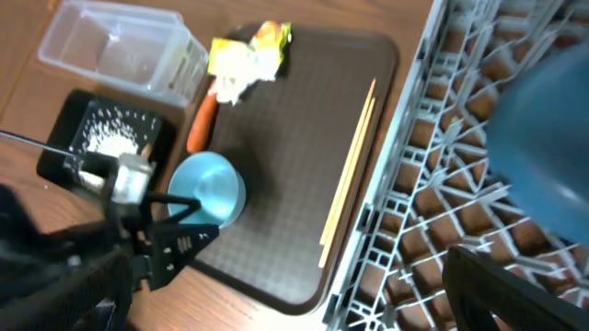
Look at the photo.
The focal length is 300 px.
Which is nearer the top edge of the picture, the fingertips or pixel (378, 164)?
pixel (378, 164)
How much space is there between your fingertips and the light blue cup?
around 38.3 cm
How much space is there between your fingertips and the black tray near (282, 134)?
around 37.1 cm
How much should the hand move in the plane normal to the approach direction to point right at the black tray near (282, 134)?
left by 1.6 cm, down by 7.8 cm
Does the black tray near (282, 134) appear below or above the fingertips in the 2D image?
above
